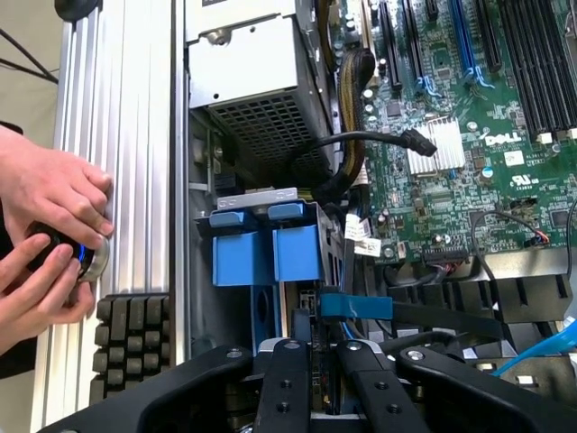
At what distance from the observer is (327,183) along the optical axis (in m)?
0.25

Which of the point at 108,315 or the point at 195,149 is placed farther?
the point at 108,315

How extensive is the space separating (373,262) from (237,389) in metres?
0.21

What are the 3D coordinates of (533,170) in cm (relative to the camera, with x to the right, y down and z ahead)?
(19.3, -3.9, 27.7)

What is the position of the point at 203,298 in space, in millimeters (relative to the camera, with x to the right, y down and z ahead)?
(-45, 41, 189)

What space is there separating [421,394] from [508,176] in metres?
0.24

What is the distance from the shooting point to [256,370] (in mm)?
106

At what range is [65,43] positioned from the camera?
0.46m

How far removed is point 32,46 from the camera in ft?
4.92

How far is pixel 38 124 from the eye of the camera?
153.9 centimetres

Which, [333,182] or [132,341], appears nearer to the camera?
[333,182]

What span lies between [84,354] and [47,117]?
1.56m

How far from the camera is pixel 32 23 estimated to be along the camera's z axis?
5.042ft

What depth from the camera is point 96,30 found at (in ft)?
1.48

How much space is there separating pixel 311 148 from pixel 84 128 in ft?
1.09

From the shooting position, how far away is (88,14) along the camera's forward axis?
46.1cm

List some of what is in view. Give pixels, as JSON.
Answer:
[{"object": "disk", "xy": [316, 348]}]
